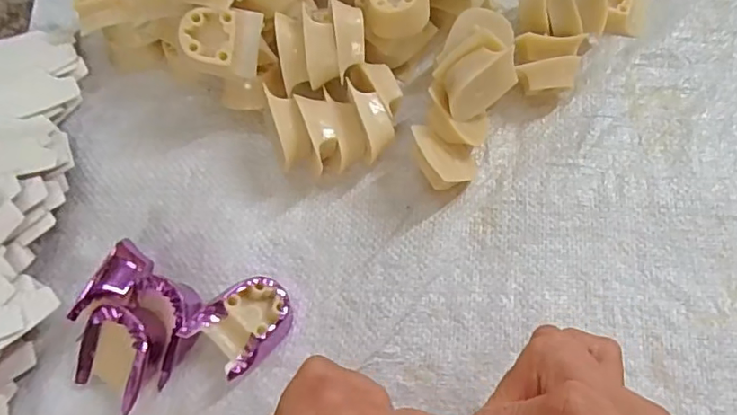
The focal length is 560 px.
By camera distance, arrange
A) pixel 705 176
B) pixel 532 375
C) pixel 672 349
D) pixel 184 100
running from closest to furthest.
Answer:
pixel 532 375
pixel 672 349
pixel 705 176
pixel 184 100

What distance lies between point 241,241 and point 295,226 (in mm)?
32

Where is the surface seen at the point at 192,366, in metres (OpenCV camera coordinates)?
(-0.092, 0.084, 0.311)

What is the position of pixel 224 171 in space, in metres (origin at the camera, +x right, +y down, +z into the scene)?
(-0.087, -0.022, 0.351)

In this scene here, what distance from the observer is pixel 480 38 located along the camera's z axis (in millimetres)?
297

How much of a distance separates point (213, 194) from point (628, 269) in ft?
0.818

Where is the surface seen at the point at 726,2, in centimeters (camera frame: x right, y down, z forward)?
(24.7, -14.2, 35.5)

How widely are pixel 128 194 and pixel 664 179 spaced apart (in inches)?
12.93

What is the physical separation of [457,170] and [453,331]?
3.63 inches

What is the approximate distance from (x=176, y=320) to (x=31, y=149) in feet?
0.450

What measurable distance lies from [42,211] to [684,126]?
1.260 ft

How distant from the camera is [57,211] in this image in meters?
0.348

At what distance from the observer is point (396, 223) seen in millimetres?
334

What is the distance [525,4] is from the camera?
1.130 feet

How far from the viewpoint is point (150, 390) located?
0.310 metres

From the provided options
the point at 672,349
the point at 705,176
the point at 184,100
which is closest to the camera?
the point at 672,349

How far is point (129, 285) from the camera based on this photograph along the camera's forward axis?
30.9cm

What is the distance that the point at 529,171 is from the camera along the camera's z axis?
33.5 cm

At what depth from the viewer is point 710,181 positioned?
1.046 feet

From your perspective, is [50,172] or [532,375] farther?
[50,172]

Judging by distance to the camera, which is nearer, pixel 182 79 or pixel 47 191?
pixel 47 191

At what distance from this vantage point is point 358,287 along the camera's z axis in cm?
32.3

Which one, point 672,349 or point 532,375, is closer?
point 532,375
